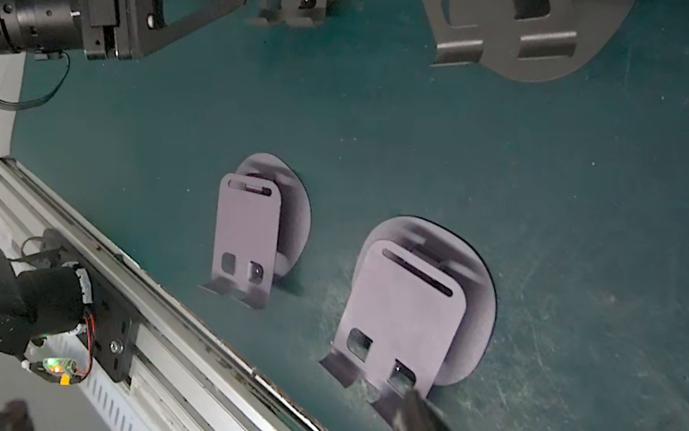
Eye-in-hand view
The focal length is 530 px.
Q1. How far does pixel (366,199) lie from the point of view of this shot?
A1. 358 millimetres

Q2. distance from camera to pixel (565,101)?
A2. 298 millimetres

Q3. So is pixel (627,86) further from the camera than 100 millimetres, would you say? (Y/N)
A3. Y

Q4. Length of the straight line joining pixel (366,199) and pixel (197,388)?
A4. 215 millimetres

